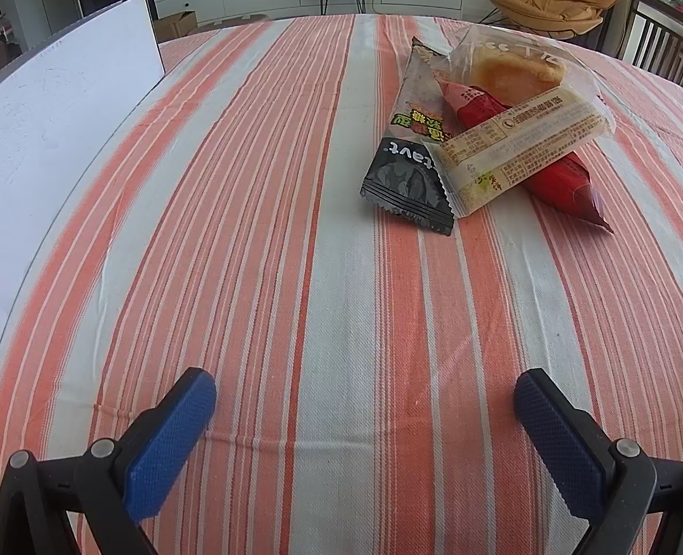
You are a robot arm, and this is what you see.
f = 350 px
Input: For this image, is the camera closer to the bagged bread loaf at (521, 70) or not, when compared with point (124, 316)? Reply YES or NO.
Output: NO
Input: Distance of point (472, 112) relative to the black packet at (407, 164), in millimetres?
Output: About 67 millimetres
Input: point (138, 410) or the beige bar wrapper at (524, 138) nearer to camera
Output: Point (138, 410)
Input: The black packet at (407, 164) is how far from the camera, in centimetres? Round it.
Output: About 15 centimetres
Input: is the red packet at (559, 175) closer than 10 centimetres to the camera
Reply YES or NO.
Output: NO
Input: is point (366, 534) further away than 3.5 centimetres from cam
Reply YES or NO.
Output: YES
